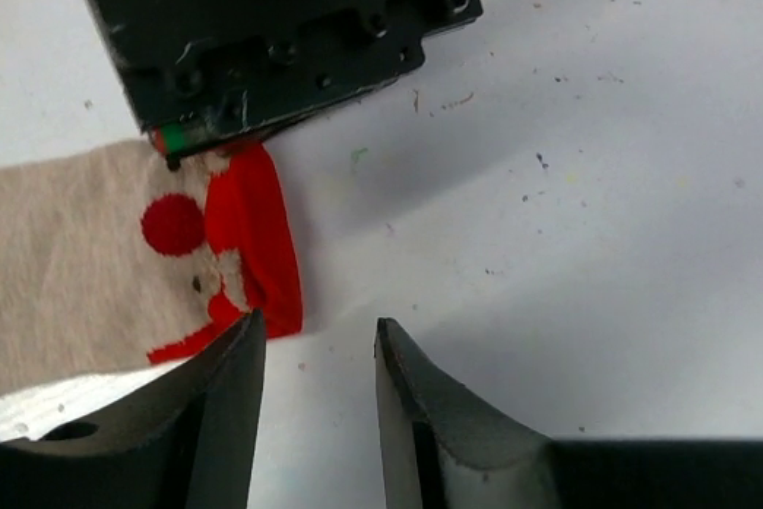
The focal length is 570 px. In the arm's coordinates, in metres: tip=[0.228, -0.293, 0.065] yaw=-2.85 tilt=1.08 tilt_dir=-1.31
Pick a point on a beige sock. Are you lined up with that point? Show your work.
Beige sock: at (10, 258)
Spot straight below the gripper: (318, 340)
Error right in the picture ≈ -0.112 m
Error up in the picture ≈ 0.028 m
Picture right, in the arm's axes = (cos(yaw), sin(yaw)) = (cos(-2.85), sin(-2.85)) = (-0.958, -0.287)
Picture up, in the arm's axes = (-sin(yaw), cos(yaw)) = (0.287, -0.958)
Move = error right × picture right + error up × picture up = -0.112 × (-0.958, -0.287) + 0.028 × (0.287, -0.958) = (0.115, 0.005) m
Goal = tip + move = (0.228, -0.293) + (0.115, 0.005) = (0.343, -0.288) m
Length of the move = √(0.115² + 0.005²) = 0.115 m
Lined up (within 0.02 m)? 0.115 ≥ 0.02, so no
